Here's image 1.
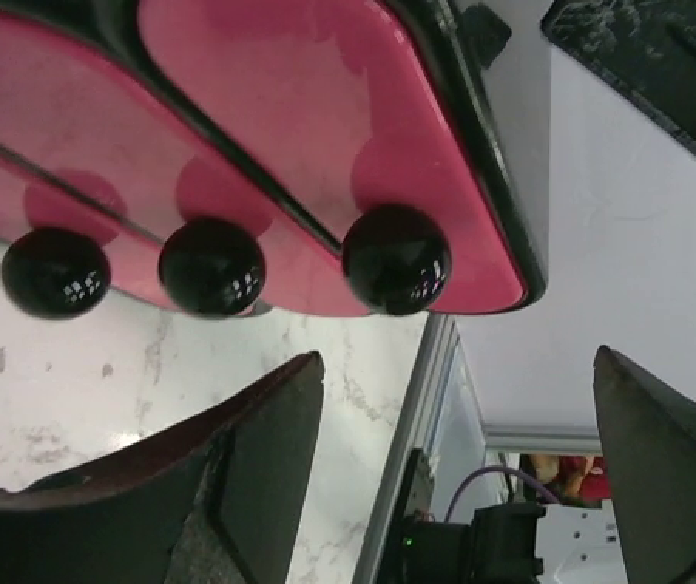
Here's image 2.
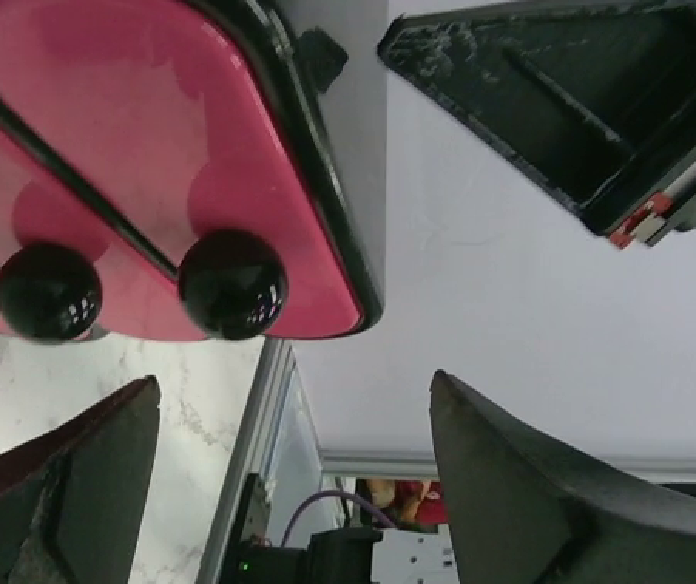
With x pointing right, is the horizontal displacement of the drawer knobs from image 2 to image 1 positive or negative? positive
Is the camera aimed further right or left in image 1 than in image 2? left
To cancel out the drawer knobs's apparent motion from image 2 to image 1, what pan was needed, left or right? right
